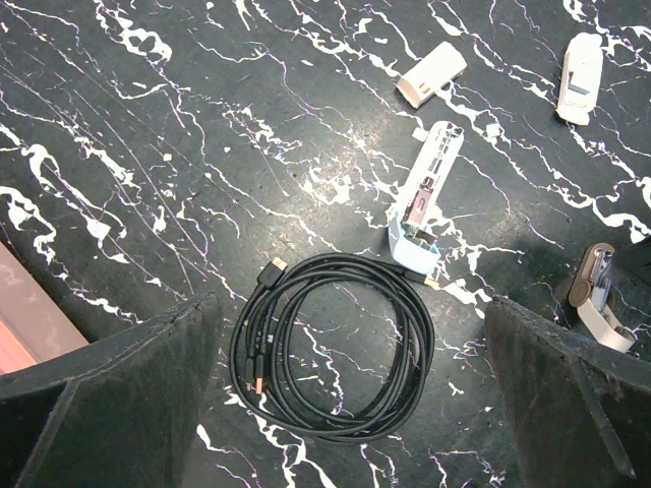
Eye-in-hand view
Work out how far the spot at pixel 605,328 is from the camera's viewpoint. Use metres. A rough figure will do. 0.32
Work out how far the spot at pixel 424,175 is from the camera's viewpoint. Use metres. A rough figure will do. 0.36
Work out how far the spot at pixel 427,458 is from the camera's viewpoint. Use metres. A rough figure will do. 0.37
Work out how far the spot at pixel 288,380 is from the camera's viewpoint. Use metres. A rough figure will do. 0.36
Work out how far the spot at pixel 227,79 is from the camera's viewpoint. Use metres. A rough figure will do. 0.38
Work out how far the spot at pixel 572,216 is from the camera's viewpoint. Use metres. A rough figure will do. 0.39
